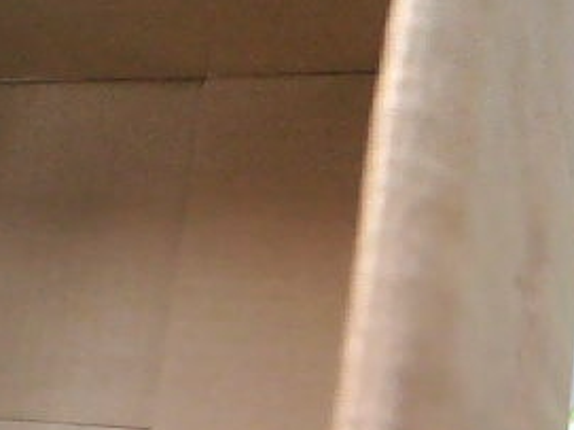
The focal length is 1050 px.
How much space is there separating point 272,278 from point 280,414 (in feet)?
0.154

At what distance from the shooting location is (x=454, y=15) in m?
0.110

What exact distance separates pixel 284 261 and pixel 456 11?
247mm

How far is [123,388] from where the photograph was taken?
35.9cm

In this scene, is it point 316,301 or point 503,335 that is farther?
point 316,301

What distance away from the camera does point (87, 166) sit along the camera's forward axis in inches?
15.60

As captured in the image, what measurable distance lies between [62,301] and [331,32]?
0.453ft

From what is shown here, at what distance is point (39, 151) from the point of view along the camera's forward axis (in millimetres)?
407

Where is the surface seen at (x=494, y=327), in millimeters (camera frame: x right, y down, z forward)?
(24, 13, 121)

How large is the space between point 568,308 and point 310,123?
0.591 feet

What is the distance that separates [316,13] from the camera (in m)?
0.324

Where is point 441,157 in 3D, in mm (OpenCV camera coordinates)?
(15, -6, 103)

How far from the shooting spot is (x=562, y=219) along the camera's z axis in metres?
0.187

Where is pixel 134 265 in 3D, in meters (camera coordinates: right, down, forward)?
(-0.054, 0.018, 0.377)

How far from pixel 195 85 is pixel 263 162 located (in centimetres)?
4.3

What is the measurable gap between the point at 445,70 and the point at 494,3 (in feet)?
0.072

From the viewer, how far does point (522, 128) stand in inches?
5.55

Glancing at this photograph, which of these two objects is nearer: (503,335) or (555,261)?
(503,335)

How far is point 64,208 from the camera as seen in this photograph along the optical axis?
396 millimetres

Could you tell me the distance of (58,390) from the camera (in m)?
0.368

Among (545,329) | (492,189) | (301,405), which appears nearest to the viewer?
(492,189)

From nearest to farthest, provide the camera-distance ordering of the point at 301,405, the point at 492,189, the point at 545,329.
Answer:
the point at 492,189 < the point at 545,329 < the point at 301,405

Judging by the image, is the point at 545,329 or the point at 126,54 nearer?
the point at 545,329
